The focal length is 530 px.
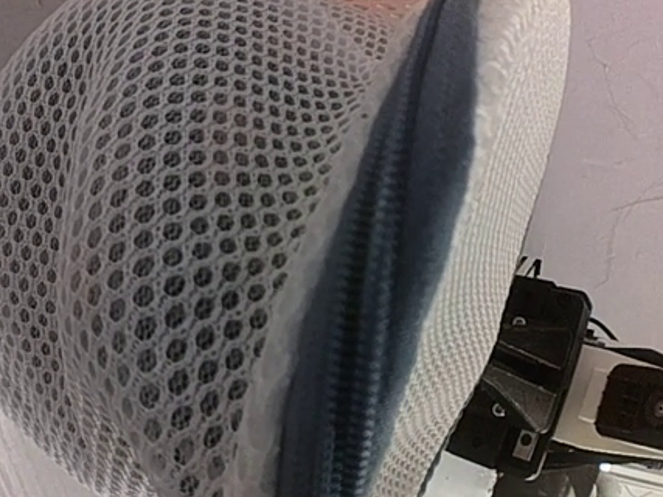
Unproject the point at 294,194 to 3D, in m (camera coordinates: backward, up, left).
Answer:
(-0.084, 0.009, 0.006)

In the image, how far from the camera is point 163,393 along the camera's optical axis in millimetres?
73

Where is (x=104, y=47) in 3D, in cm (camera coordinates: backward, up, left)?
(-9.3, 4.0, 4.4)

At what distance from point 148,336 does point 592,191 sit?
76.6 cm

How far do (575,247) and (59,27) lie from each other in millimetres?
783

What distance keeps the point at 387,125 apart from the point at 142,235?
40mm

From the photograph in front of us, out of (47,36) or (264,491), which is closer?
(264,491)

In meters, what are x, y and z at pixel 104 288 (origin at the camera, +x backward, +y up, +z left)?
(-0.077, -0.006, 0.035)

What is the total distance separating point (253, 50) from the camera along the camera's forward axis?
92 millimetres

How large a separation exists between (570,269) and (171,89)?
2.583 feet

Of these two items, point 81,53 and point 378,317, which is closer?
point 378,317

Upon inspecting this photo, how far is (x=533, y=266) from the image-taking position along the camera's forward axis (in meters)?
0.792

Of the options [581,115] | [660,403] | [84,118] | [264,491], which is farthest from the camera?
[581,115]

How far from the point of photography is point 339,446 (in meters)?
0.064

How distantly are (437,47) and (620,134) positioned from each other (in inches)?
28.74

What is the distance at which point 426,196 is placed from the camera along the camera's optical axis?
2.73 inches

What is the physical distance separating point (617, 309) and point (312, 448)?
0.809 m

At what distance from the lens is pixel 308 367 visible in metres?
0.066

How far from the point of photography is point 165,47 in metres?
0.089

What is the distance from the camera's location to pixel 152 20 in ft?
0.298

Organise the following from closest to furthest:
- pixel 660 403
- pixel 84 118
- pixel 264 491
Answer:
pixel 264 491 < pixel 84 118 < pixel 660 403

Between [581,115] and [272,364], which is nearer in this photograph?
[272,364]

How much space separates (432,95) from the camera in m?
0.071
